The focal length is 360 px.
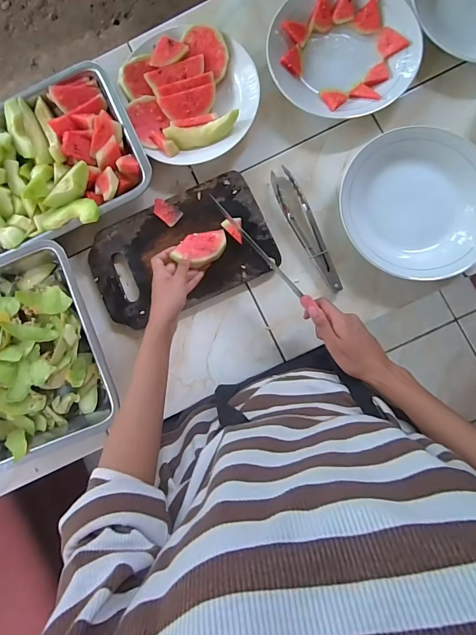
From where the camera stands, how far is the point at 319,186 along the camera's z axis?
566 millimetres

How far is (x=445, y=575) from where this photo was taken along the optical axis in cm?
22.0

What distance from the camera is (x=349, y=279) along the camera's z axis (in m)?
0.58

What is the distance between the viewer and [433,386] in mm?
1342

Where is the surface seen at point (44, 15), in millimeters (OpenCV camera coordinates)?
(-858, -1336, 1290)

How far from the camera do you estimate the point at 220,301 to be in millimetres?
586

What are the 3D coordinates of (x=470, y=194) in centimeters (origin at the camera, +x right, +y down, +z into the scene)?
(33.8, -18.8, 55.0)

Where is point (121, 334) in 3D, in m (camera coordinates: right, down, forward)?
(-0.192, 0.021, 0.580)

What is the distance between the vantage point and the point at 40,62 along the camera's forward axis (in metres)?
1.31

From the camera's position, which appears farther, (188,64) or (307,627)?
(188,64)

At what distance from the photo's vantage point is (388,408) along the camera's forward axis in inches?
18.61

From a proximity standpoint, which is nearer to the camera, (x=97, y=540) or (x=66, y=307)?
(x=97, y=540)

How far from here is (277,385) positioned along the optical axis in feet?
1.56

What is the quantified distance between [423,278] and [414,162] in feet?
0.59

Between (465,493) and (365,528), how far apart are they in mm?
65

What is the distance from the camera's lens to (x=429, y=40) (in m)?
0.51

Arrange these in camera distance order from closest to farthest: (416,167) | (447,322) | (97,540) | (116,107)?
(97,540) → (116,107) → (416,167) → (447,322)

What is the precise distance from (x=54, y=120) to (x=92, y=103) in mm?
67

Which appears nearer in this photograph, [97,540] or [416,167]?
[97,540]

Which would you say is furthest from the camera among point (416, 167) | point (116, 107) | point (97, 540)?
point (416, 167)

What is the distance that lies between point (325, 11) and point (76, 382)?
27.51 inches

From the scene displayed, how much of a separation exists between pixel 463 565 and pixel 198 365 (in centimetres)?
41.2

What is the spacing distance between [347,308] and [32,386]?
1.637 ft
